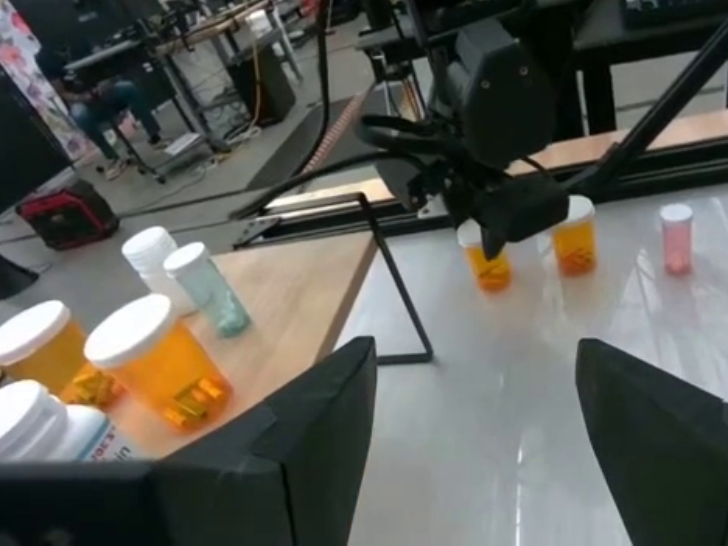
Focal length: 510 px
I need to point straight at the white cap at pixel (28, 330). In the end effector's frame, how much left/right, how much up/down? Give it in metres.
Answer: 0.240 left / 0.073 down
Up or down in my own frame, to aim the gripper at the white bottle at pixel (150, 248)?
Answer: down
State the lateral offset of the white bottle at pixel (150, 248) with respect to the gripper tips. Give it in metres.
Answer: 0.205 left
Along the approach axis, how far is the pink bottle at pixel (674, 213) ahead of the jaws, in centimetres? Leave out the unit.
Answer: 33.3
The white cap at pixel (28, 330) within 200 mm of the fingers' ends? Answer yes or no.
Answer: No.
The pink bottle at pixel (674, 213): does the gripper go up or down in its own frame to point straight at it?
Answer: down
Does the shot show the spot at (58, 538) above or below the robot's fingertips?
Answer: Below.
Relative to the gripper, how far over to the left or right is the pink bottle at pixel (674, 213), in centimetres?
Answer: 20.0 right
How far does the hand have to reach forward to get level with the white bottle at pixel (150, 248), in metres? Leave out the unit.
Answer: 0.232
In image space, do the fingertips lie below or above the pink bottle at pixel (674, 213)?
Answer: Below.
